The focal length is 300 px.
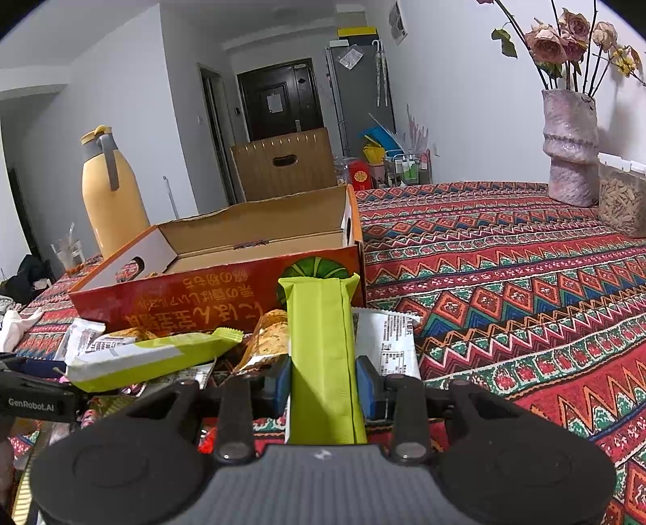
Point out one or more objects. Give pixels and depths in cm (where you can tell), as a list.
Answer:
- green-and-white packet [154,355]: 18.4 cm
- clear jar [622,198]
- long lime-green packet [323,347]: 14.4 cm
- open red-and-orange cardboard box [202,291]: 23.5 cm
- white cloth [12,323]

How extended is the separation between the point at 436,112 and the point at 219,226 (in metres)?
1.618

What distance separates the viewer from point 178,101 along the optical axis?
2.191 m

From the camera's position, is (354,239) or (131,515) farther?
(354,239)

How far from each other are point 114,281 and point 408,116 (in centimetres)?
239.6

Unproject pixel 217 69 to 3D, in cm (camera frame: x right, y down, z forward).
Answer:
(-144.4, -301.7, 306.8)

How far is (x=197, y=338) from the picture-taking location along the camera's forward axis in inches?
8.17

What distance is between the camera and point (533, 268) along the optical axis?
10.70 inches

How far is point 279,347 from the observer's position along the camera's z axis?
0.648 ft

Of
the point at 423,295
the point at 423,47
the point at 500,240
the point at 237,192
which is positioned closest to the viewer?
the point at 423,295

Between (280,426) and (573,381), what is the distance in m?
0.199

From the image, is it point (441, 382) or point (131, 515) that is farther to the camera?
point (441, 382)

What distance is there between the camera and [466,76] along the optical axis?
3.139 ft

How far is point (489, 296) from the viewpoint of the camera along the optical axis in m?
0.247

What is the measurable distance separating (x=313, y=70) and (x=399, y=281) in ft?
15.522

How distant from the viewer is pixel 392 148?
7.722ft

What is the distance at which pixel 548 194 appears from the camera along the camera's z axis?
0.515 m

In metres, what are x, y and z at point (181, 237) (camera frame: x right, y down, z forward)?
(-0.235, -0.090, 0.453)
